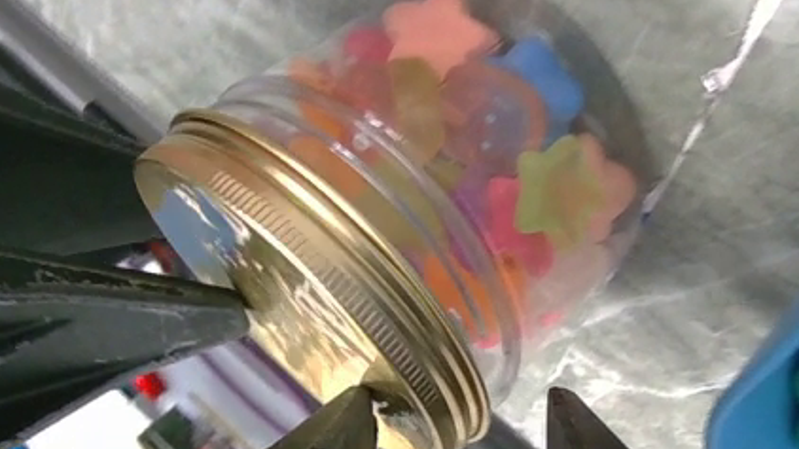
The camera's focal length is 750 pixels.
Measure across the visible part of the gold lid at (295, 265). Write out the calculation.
Real size ≈ 7.7 cm
Edge pixels: (166, 136), (470, 440)
Apparent size = √((470 − 166)² + (440 − 136)²) = 430 px
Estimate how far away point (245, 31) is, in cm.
22.7
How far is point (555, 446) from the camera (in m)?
0.132
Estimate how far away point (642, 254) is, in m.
0.174
